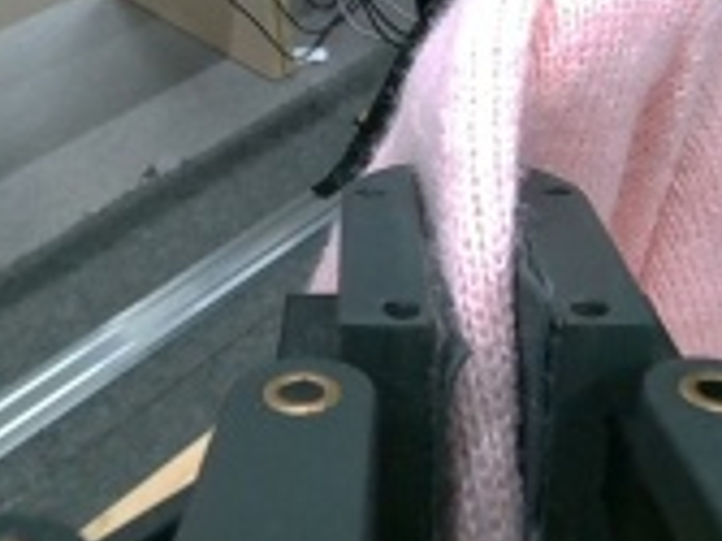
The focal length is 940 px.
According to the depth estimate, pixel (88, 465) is 46.0 in from the camera.
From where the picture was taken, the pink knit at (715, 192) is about 6.0 in away.
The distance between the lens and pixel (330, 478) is 2.5 in.
